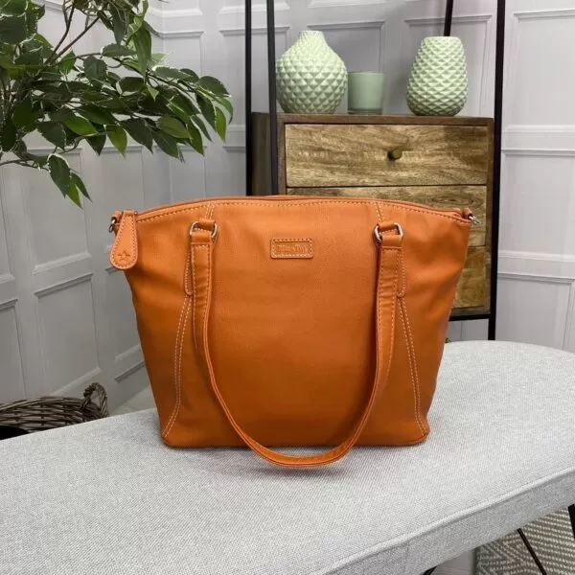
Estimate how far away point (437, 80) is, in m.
1.37
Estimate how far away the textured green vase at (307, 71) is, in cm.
129.2
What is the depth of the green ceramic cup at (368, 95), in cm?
139.8
